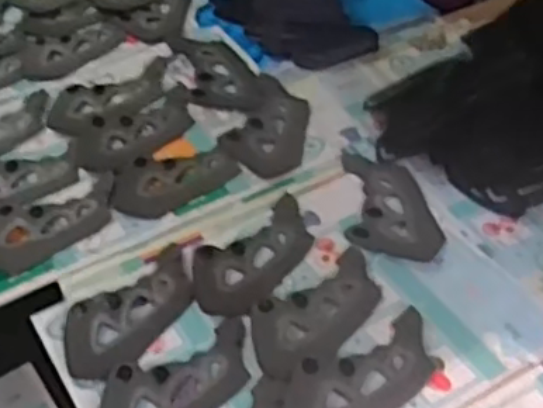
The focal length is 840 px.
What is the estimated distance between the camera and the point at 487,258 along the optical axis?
1.102m

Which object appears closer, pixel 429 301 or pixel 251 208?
pixel 429 301

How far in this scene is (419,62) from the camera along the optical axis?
143.3cm

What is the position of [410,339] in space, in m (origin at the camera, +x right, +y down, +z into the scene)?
(0.168, 0.164, 1.004)

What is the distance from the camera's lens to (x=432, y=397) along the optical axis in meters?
0.941

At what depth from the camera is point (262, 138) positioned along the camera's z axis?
129.1 centimetres

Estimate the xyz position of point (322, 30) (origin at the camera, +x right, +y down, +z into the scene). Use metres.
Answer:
(0.086, -0.289, 1.403)

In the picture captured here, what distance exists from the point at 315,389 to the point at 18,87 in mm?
780

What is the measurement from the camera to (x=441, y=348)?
0.992 m

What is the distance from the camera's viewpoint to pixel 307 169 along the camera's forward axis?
4.070ft

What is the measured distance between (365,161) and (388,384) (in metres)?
0.393

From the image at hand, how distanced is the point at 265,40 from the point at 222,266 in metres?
0.520

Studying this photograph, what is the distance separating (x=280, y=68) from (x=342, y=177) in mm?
298

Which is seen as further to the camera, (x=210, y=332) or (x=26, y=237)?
(x=26, y=237)

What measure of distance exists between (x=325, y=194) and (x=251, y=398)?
358 millimetres

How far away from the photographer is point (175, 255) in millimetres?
1121

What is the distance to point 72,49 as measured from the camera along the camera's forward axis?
4.918 feet

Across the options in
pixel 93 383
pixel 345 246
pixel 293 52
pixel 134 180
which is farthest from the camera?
pixel 293 52

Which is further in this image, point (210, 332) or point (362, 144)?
point (362, 144)

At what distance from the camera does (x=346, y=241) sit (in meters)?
1.129

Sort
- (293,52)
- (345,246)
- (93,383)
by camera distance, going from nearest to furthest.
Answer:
(93,383), (345,246), (293,52)

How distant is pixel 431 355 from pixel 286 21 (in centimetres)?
67.9

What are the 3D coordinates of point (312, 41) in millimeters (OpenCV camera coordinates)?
(70, -272, 1413)
